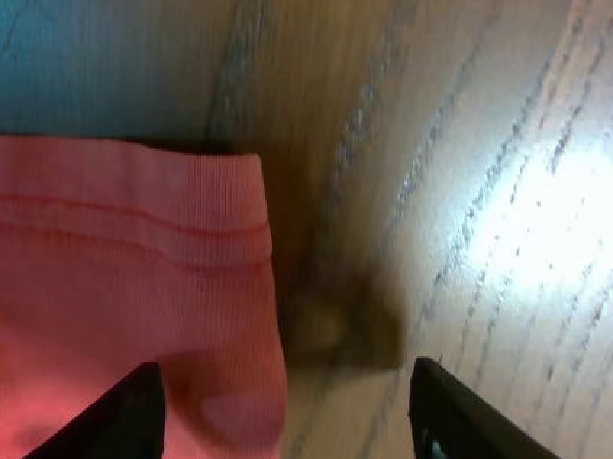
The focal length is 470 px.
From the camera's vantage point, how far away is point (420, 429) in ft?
0.295

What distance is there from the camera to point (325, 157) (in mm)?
87

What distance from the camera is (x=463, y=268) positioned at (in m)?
0.094

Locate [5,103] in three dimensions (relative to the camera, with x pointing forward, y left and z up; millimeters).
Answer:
(85, 57, 24)

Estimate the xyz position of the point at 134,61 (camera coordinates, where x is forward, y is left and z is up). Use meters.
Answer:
(0.081, 0.031, 0.030)

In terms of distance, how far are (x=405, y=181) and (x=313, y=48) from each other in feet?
0.095

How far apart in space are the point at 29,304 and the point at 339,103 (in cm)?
7.6

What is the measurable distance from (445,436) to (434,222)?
0.123 feet

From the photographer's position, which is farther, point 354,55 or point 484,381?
point 484,381

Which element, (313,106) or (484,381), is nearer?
(313,106)

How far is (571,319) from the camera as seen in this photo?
0.321 ft

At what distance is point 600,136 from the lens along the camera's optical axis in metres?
0.084

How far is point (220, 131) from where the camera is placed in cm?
8.6

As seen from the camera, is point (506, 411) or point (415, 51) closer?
point (415, 51)

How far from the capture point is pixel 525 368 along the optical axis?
0.337 ft

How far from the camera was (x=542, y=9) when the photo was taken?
3.00 inches

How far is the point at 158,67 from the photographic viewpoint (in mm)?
81

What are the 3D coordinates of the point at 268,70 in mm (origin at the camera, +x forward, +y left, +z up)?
(81, 7, 28)

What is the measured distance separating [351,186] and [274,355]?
0.120ft

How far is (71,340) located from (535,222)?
9.7cm

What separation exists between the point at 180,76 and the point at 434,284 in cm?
6.3
